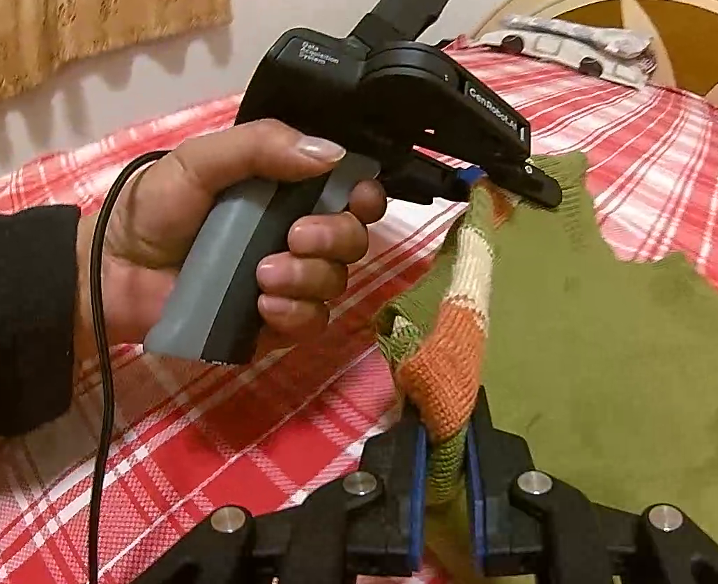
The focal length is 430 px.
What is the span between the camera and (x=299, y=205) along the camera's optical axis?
0.15 m

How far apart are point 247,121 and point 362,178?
0.169 feet

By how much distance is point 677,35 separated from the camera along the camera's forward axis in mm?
978

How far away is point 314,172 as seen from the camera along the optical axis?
0.14 meters

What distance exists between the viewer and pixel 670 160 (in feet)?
1.66

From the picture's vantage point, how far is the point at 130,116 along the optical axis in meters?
1.27

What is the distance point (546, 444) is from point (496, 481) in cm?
11.6

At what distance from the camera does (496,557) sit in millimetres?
60

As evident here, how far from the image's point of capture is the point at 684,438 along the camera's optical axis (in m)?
0.16

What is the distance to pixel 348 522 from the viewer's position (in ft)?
0.23

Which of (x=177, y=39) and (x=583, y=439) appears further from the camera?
(x=177, y=39)

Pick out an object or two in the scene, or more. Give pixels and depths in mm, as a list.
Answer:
- small green knit sweater (680, 366): 196 mm
- round headboard (700, 17): 876 mm

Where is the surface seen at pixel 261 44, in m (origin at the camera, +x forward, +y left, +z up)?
(1.489, 0.432, 0.976)

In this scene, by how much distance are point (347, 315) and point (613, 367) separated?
160 mm

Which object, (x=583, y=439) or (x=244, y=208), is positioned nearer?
(x=244, y=208)

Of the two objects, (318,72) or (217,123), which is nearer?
(318,72)

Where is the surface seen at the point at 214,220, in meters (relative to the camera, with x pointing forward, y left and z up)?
(0.145, 0.052, 0.025)

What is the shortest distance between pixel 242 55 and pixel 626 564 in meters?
1.78
